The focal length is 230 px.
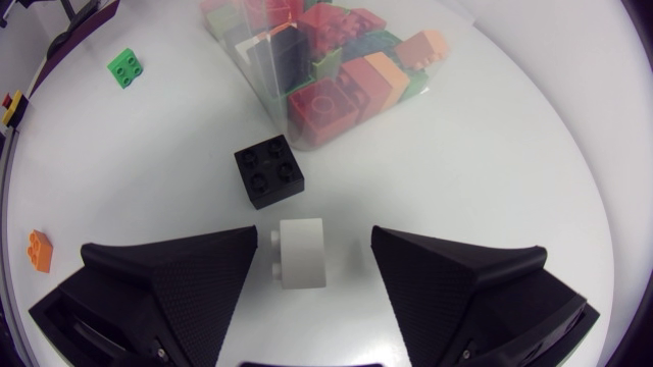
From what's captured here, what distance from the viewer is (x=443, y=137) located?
0.537 ft

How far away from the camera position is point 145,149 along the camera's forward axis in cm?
14.6

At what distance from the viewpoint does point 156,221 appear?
0.409ft

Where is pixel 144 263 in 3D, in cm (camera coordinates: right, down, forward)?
(-3.9, 2.1, 3.9)

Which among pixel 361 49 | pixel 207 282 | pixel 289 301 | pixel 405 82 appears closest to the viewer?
pixel 207 282

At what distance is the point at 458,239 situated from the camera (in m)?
0.13

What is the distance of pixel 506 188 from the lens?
0.15m

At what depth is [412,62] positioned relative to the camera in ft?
0.39

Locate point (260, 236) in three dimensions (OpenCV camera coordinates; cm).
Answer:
(-3.2, 3.7, 12.7)

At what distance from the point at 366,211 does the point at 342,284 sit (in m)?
0.05

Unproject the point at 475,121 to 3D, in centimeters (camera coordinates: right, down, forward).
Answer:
(14.7, -4.6, 17.5)

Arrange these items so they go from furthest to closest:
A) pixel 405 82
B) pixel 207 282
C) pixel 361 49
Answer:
pixel 405 82 → pixel 361 49 → pixel 207 282

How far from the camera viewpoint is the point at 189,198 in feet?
0.44

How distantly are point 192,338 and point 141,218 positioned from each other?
11.4 centimetres

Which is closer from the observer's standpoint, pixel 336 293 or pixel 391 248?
pixel 391 248

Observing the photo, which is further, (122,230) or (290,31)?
(122,230)

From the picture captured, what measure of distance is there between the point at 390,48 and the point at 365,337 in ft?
0.50

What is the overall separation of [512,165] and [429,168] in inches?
4.02

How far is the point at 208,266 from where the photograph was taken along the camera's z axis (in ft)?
0.21

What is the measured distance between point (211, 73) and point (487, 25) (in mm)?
436

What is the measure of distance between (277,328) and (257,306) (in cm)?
1.7

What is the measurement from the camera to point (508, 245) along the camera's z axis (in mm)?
128
